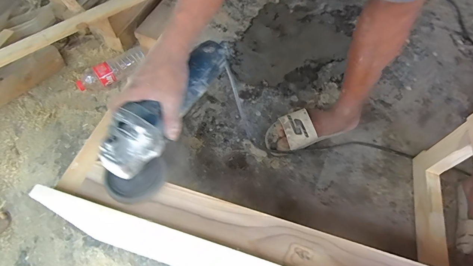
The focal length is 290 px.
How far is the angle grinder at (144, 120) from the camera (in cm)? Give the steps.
Edge pixels: (205, 41), (121, 202)
Physical size ≈ 27.3 cm
Size in the image = √((205 - 121)² + (202 - 41)²) = 182 px
Distance = focal length × physical size / size in the image = 290 × 27.3 / 182 = 43.5 cm
